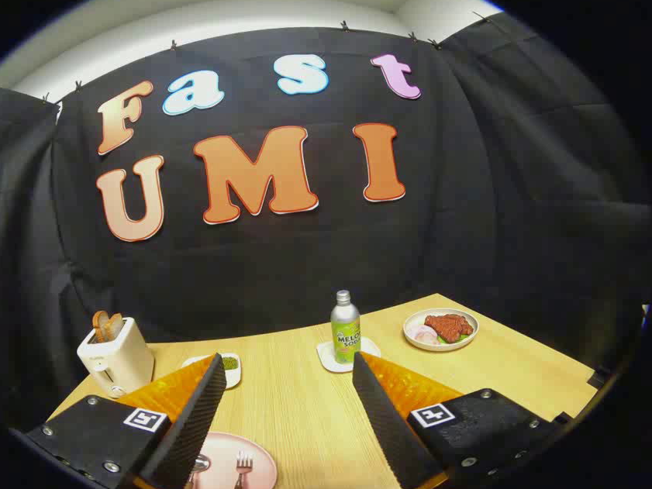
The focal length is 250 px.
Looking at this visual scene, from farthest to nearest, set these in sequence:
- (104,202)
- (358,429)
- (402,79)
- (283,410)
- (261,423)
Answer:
(402,79)
(104,202)
(283,410)
(261,423)
(358,429)

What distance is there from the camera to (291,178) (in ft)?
2.409

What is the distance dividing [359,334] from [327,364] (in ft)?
0.369

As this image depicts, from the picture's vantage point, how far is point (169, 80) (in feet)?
1.937

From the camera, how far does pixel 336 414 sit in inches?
13.85

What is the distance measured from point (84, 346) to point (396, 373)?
60.0 centimetres

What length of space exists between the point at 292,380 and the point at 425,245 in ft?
2.194

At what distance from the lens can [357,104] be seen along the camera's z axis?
73.8 centimetres

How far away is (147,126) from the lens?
61.5cm

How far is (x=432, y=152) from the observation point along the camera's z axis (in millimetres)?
814

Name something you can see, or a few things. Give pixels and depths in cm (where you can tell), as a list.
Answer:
- pink plate [258,467]
- green bottle [346,332]: 48.2 cm
- tabletop [312,421]: 33.6 cm
- white coaster [328,360]: 52.5 cm
- spoon [199,466]
- toaster [117,360]: 32.2 cm

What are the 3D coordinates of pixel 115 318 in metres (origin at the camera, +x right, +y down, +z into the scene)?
(-0.484, 0.199, 0.416)

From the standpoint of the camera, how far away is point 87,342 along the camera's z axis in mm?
325

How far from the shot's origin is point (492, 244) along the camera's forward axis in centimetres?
90.8

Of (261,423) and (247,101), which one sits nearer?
(261,423)

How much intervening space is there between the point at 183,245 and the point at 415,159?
84.8 cm

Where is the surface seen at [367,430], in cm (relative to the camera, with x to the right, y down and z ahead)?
(8.3, 34.0, 30.0)
